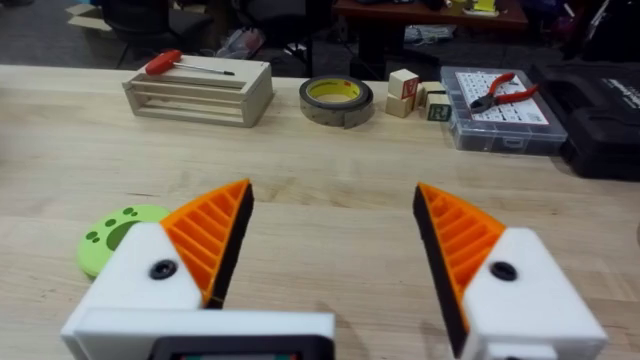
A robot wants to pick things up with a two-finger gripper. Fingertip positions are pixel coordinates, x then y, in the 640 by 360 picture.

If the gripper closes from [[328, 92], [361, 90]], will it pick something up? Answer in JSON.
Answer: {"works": false, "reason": "finger_hits_object"}

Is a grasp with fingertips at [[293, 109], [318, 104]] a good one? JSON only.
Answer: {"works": true}

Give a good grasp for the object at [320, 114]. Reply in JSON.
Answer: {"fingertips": [[343, 99], [376, 96]]}

